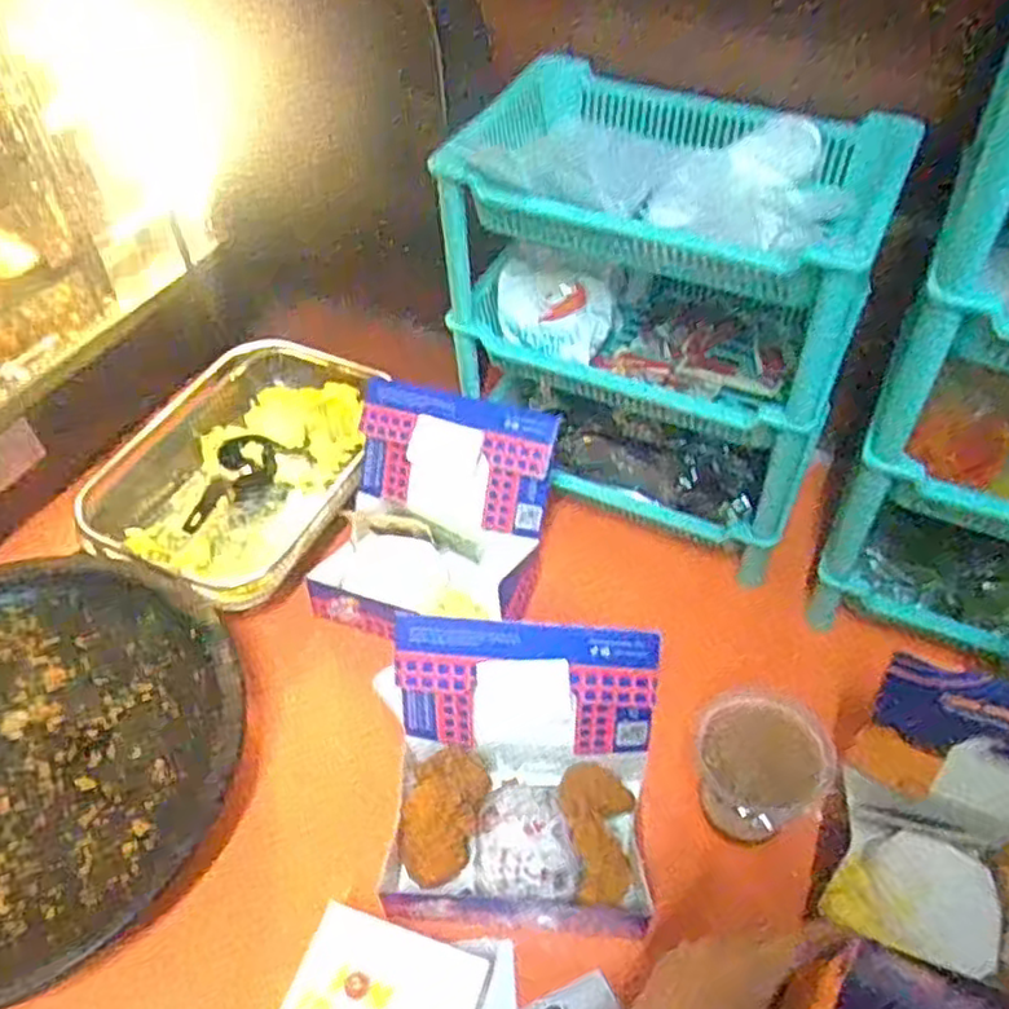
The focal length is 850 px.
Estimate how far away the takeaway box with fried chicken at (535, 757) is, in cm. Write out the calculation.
Edge pixels: (517, 621), (517, 929)
Real size ≈ 20.7 cm
Apparent size = 929 - 621 = 308 px
Depth = focal length * real size / apparent size = 850 * 20.7 / 308 = 57.1 cm
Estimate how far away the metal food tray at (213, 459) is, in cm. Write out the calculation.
Edge pixels: (84, 547), (389, 378)
Real size ≈ 34.1 cm
Apparent size = sqrt((389 - 84)^2 + (547 - 378)^2) = 349 px
Depth = focal length * real size / apparent size = 850 * 34.1 / 349 = 83.1 cm
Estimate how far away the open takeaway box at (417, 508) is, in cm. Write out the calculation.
Edge pixels: (438, 389), (386, 637)
Real size ≈ 21.6 cm
Apparent size = sqrt((438 - 386)^2 + (637 - 389)^2) = 253 px
Depth = focal length * real size / apparent size = 850 * 21.6 / 253 = 72.6 cm
